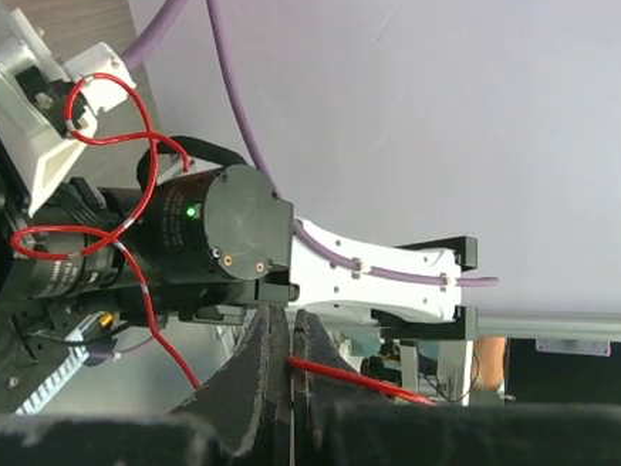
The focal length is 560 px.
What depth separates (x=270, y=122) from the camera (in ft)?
2.65

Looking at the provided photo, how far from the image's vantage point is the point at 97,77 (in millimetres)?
213

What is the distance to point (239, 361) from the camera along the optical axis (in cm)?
9.8

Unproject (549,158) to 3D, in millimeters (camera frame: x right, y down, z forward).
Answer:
(312, -97, 734)

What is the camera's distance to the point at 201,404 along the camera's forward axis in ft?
0.26

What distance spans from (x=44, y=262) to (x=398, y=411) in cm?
25.3

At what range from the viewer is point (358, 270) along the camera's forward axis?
0.42 meters

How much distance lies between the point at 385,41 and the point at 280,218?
1.653 feet

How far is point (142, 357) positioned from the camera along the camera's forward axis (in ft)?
2.40

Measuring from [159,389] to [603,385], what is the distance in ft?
2.31

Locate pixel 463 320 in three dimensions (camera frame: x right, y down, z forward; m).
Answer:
(0.132, 0.075, 0.480)

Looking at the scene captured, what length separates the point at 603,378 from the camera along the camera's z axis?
914 millimetres

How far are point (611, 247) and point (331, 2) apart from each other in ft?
1.64

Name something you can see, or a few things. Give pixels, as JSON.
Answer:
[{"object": "red cable", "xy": [354, 377]}]

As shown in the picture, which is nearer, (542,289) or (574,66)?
(574,66)

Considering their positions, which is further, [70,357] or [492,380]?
[492,380]

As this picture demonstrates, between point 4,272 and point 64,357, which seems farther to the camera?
point 64,357

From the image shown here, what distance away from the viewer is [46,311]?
1.837 feet
